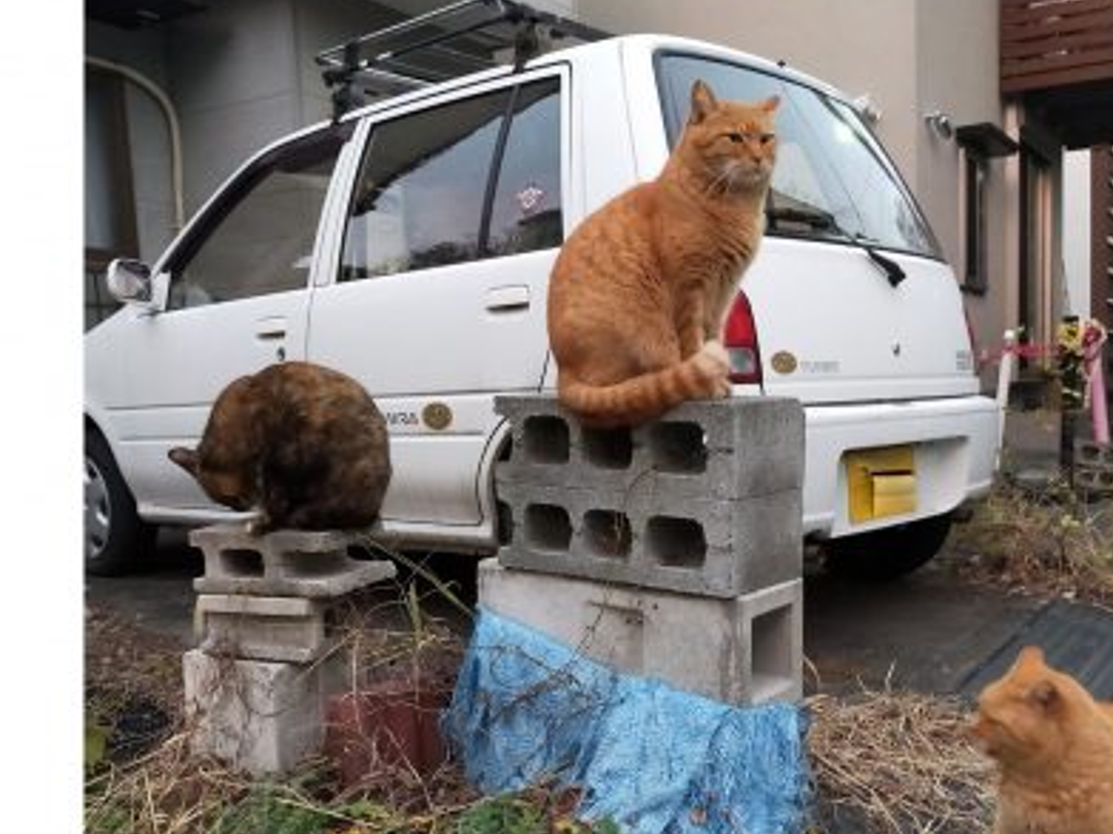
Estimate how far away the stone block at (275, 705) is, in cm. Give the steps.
Endpoints: (182, 681), (345, 681)
True size ≈ 26.6 cm
Apparent size = 345 - 182 = 163 px
Focal length ≈ 1040 px
Depth = focal length · true size / apparent size = 1040 · 26.6 / 163 = 169.7 cm
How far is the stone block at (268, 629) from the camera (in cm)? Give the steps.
Endpoints: (192, 625), (326, 631)
True size ≈ 22.1 cm
Apparent size = √((326 - 192)² + (631 - 625)²) = 134 px
Depth = focal length · true size / apparent size = 1040 · 22.1 / 134 = 171.5 cm
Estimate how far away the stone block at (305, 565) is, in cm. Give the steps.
Endpoints: (203, 563), (395, 569)
True size ≈ 32.0 cm
Apparent size = √((395 - 203)² + (569 - 563)²) = 192 px
Depth = focal length · true size / apparent size = 1040 · 32.0 / 192 = 173.3 cm
